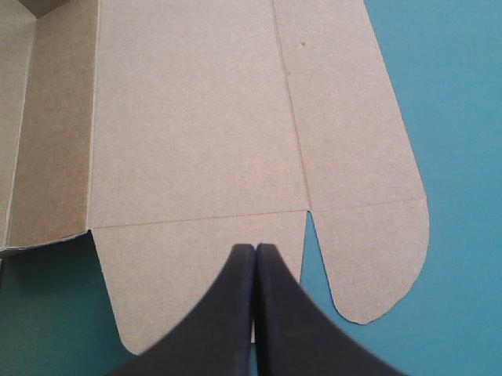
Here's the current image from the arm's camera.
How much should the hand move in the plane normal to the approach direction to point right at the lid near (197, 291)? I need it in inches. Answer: 1.6 inches left and 4.4 inches down.
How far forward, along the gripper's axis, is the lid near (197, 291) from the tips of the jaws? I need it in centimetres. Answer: About 13.4 centimetres.
